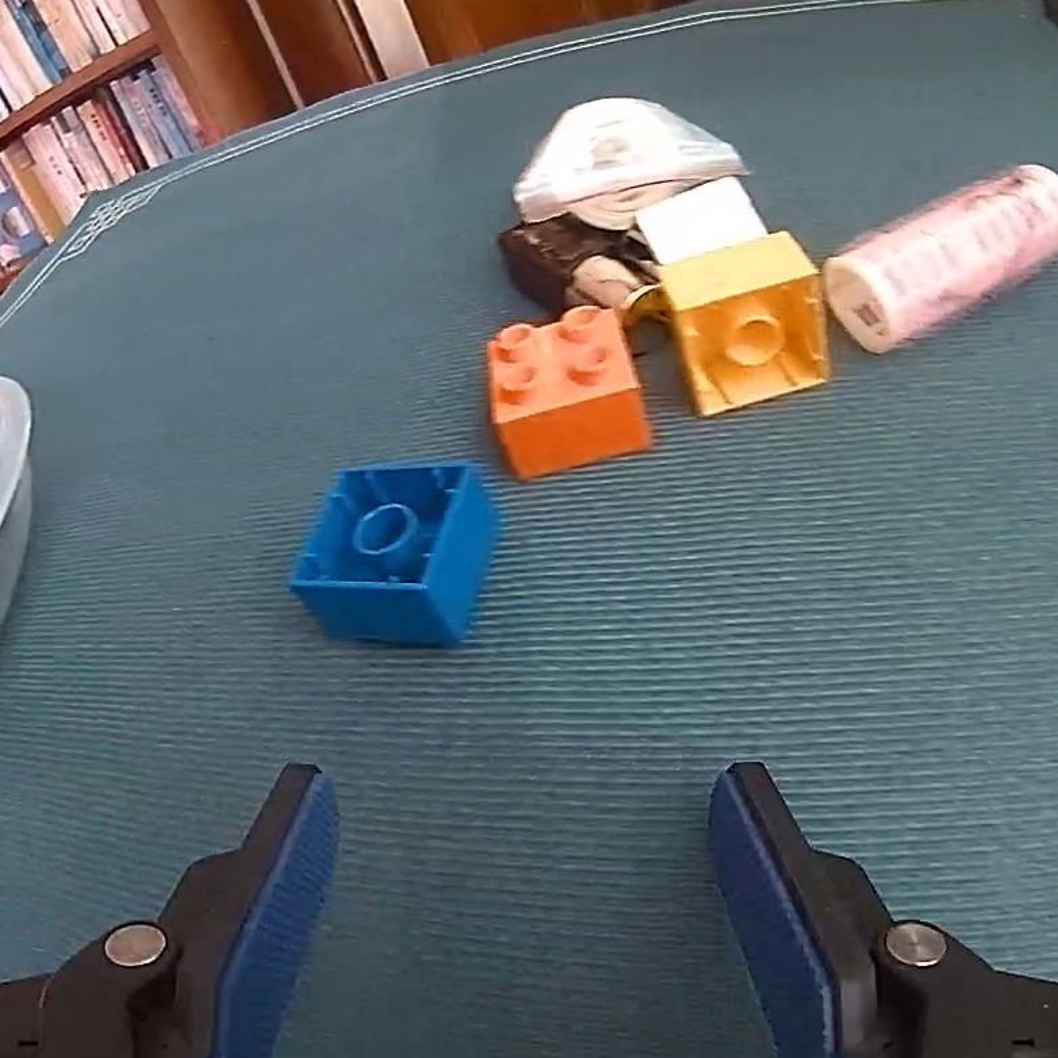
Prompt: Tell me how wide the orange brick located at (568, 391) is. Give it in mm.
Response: 32 millimeters

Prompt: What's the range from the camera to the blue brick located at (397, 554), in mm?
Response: It's about 157 millimeters away.

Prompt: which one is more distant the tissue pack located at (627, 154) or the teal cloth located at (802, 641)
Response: That's the tissue pack.

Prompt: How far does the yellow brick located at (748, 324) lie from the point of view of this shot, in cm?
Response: It's about 16.5 centimeters away.

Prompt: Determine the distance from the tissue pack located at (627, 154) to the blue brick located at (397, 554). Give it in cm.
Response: Somewhere around 12.2 centimeters.

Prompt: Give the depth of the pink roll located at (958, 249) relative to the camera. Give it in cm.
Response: About 15.8 centimeters from the camera.

